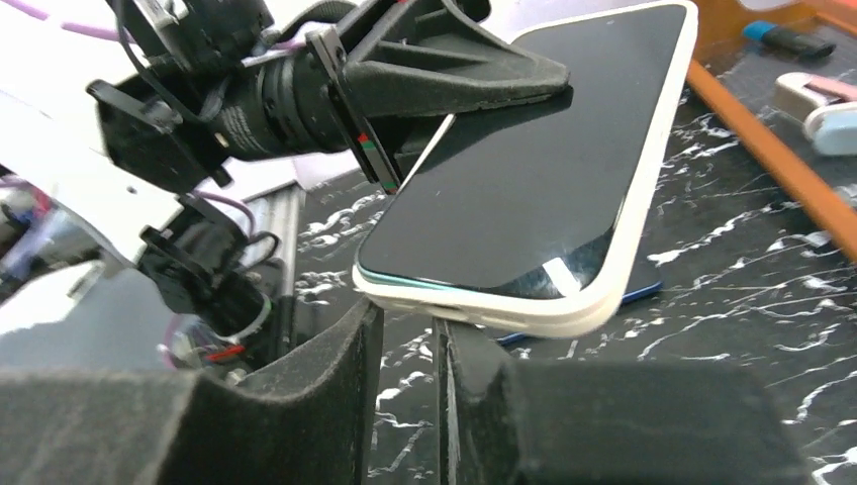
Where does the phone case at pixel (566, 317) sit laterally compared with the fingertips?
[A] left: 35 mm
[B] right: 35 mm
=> B
